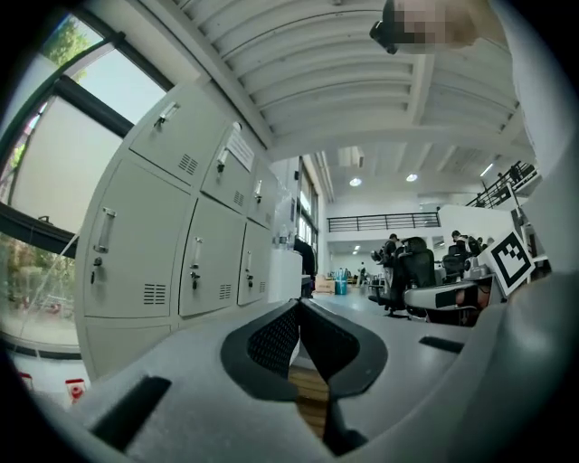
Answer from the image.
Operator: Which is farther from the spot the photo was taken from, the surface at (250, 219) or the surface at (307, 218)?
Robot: surface at (307, 218)
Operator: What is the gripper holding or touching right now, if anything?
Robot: The gripper doesn't appear to be holding anything.
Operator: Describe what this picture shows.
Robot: A fisheye view past a dark gripper shows a bank of pale metal lockers beside windows on the left, with office chairs and people further back in a large, white-ceilinged room.
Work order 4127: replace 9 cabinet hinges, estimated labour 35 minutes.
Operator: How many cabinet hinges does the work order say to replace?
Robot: 9 cabinet hinges
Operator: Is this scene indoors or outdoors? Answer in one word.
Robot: Indoors
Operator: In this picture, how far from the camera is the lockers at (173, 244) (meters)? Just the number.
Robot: 0.362
